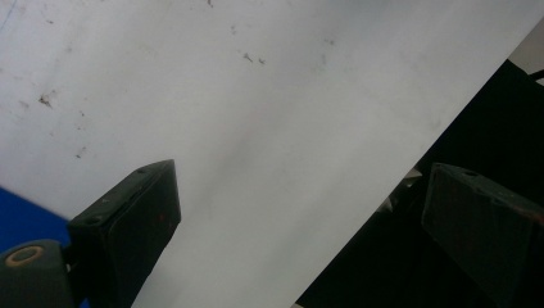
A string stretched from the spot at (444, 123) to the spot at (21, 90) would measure 349 millimeters.
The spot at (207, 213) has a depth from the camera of 245 millimeters.
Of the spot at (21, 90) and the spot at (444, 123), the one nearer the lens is the spot at (21, 90).
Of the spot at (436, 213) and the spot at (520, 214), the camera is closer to the spot at (520, 214).
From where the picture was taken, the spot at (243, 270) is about 269 millimeters away.
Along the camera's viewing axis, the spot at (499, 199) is 65 millimeters out.
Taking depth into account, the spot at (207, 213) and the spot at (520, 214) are 219 millimeters apart.
